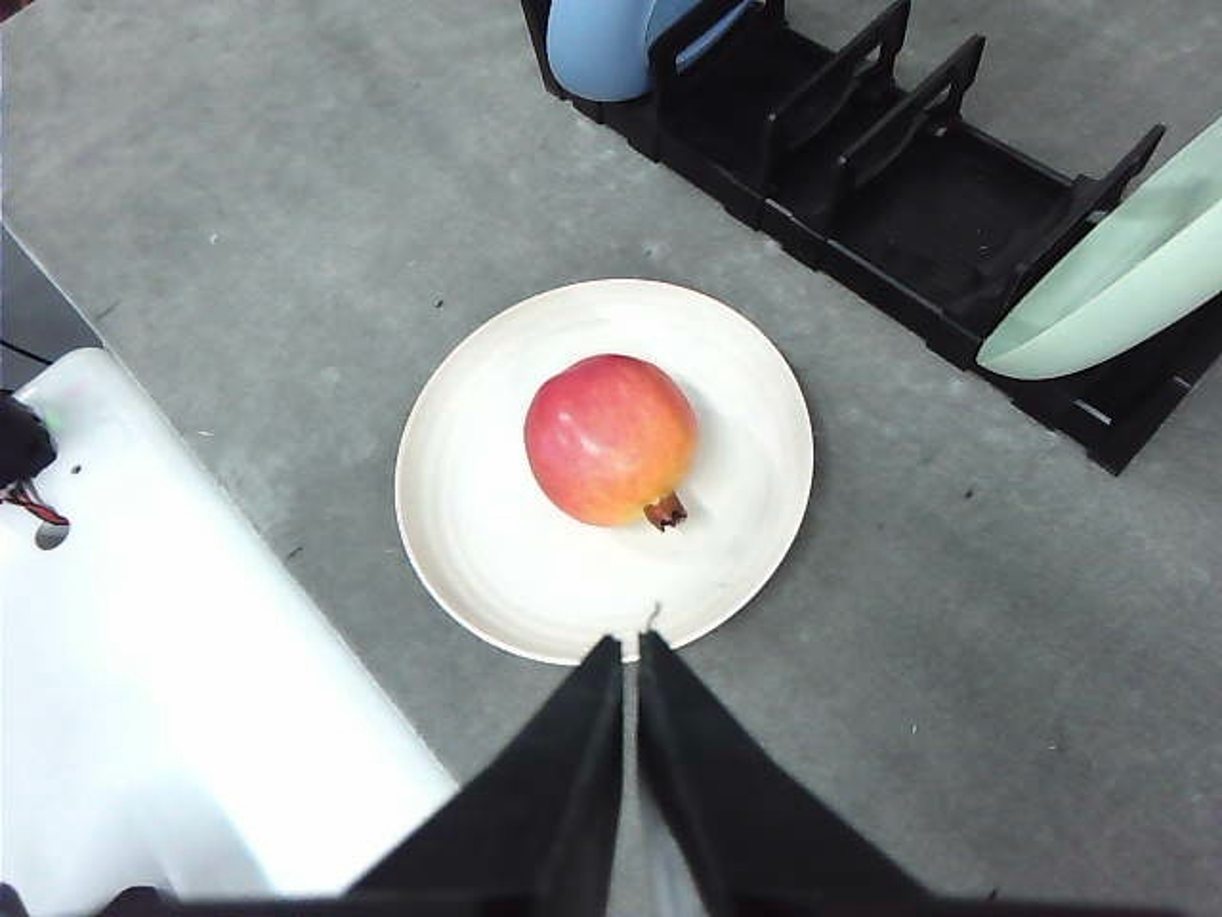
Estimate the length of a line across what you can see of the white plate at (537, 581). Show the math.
Physical span ≈ 20.1 cm
Opposite edges: (396, 470), (812, 470)
Span in pixels = 812 - 396 = 416 px
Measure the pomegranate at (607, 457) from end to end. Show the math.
Physical span ≈ 7.7 cm
Opposite edges: (602, 525), (617, 355)
Span in pixels = √((617 - 602)² + (525 - 355)²) = 171 px
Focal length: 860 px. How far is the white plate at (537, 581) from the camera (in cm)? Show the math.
Distance from the camera = focal length · physical span / span in pixels = 860 · 20.1 / 416 = 41.6 cm
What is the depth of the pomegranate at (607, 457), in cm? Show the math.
Distance from the camera = focal length · physical span / span in pixels = 860 · 7.7 / 171 = 38.7 cm
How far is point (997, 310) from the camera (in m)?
0.41
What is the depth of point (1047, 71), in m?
0.51
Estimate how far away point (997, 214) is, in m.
0.46
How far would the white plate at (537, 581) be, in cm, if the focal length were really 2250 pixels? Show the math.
Distance from the camera = focal length · physical span / span in pixels = 2250 · 20.1 / 416 = 108.7 cm
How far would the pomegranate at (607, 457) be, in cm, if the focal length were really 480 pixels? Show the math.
Distance from the camera = focal length · physical span / span in pixels = 480 · 7.7 / 171 = 21.6 cm
